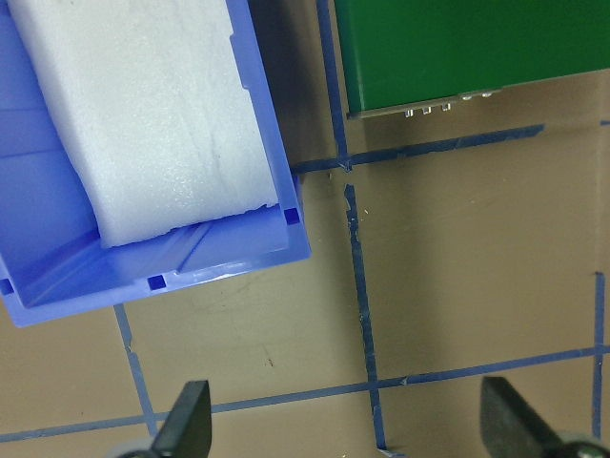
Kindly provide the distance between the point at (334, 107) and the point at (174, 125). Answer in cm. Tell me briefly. The distance is about 13.5 centimeters.
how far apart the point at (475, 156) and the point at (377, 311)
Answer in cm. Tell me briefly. It comes to 17.4 centimeters.
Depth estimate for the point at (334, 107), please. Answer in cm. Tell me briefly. That's 38.7 centimeters.
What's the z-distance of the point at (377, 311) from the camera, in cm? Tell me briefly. The camera is 44.1 centimeters from the point at (377, 311).
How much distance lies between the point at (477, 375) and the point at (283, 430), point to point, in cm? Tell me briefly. Just about 21.4 centimeters.
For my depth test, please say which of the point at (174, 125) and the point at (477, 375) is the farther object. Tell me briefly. The point at (477, 375) sits farther back.
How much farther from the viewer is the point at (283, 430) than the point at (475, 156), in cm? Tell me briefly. 7.4 centimeters more distance.
